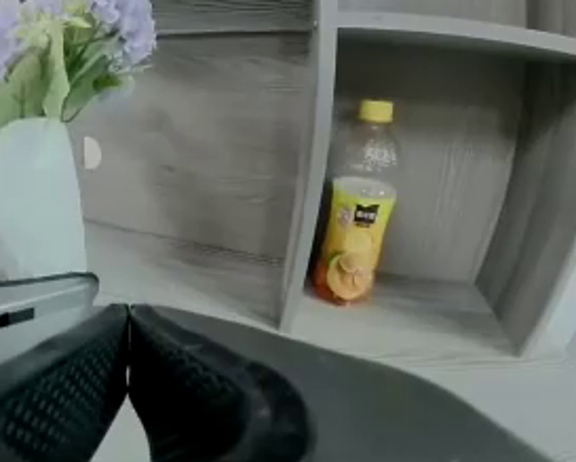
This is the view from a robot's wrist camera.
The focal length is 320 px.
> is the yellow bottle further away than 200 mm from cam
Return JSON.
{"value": true}
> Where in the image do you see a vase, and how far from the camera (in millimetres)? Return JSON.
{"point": [39, 199], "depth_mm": 164}
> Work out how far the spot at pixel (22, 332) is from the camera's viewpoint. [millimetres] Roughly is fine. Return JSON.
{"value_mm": 68}
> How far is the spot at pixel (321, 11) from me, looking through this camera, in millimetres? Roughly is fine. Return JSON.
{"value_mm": 207}
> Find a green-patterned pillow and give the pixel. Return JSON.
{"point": null}
